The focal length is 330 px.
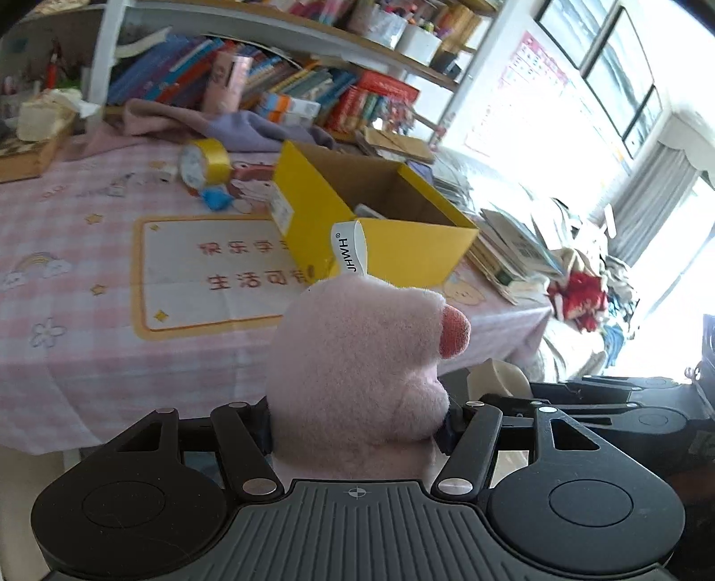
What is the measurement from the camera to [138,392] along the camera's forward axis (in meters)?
0.282

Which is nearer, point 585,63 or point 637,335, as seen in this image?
point 585,63

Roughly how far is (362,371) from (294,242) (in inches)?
14.52

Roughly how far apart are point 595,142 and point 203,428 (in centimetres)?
271.9

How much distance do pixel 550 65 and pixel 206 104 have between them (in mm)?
1615

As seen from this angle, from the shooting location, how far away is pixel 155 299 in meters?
0.304

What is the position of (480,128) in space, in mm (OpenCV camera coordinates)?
(570, -849, 1347)

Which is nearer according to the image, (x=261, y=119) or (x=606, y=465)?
(x=606, y=465)

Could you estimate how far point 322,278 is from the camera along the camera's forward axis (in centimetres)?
38.9

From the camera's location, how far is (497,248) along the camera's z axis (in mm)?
675

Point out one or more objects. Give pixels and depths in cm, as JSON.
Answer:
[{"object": "pink plush toy", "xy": [357, 358], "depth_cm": 9.7}]

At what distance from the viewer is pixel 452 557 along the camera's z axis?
0.041 m

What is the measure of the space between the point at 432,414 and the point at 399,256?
0.338 meters

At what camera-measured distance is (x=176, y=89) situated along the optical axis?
57.8 centimetres

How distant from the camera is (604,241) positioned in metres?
2.507

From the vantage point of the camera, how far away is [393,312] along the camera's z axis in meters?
0.101

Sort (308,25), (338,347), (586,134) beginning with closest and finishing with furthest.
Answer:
(338,347)
(308,25)
(586,134)

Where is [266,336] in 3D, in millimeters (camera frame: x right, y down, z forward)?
(-96, 29, 335)
